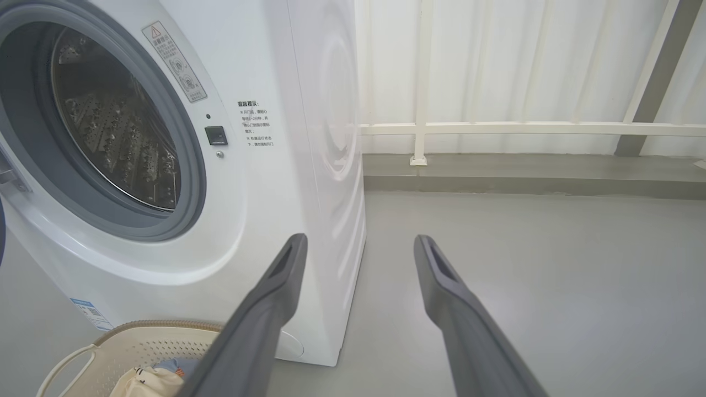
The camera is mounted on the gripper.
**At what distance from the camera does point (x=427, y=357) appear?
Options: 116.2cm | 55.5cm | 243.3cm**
55.5cm

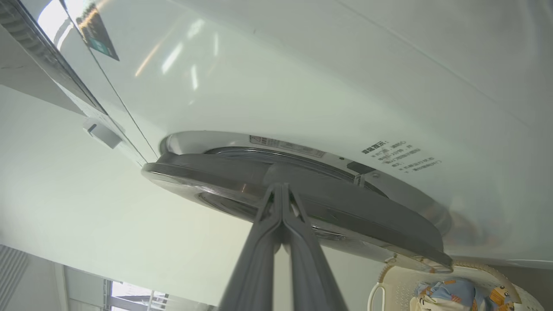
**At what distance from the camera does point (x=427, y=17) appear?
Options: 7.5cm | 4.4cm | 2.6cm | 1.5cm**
7.5cm

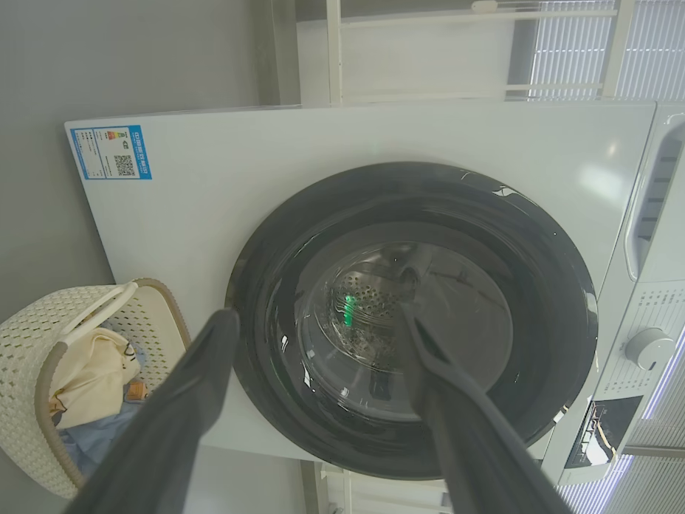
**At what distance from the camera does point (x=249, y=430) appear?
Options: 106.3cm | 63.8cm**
63.8cm

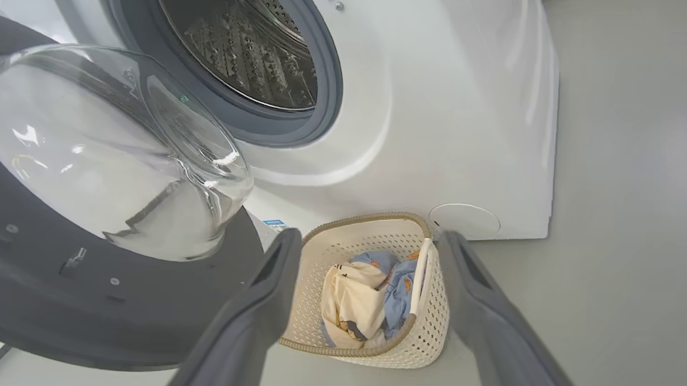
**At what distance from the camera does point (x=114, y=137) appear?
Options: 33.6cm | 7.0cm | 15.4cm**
33.6cm

